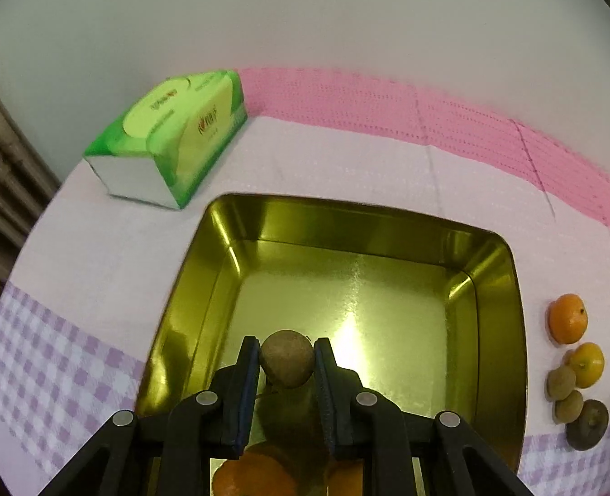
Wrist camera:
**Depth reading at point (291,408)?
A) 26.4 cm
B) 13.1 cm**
B) 13.1 cm

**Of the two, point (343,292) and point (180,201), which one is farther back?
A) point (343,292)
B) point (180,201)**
B) point (180,201)

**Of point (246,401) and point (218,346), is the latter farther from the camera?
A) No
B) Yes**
B) Yes

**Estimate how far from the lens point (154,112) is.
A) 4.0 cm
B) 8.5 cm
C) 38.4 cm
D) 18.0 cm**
D) 18.0 cm

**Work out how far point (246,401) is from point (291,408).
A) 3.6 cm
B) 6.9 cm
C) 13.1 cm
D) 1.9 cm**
B) 6.9 cm

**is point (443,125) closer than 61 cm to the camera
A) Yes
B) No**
A) Yes

